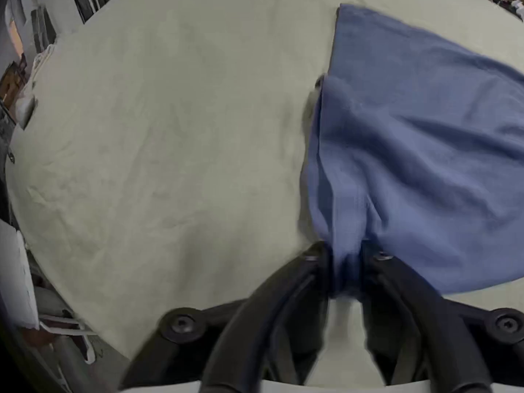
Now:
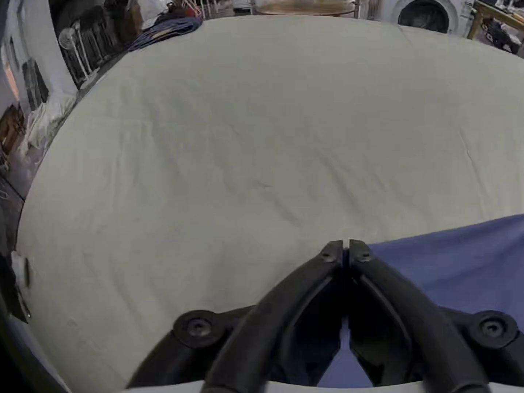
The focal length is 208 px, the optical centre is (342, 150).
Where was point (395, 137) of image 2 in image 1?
[399, 1]
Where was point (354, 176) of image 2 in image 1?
[370, 5]
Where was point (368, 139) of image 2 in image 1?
out of view
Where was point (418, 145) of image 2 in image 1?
[416, 9]
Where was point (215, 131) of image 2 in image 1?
out of view
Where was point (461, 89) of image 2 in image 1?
[455, 5]
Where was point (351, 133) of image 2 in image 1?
out of view
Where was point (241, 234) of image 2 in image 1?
[291, 10]
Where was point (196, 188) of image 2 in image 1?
out of view
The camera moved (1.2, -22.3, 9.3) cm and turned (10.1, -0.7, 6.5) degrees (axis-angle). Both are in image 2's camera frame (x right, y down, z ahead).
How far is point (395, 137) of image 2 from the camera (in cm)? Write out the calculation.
Same point in image 1: (399, 1)
Lens distortion: too large to triangulate
Depth: about 28.7 cm
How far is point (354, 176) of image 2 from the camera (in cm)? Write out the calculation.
Same point in image 1: (370, 5)
Lens distortion: too large to triangulate
Depth: about 24.0 cm
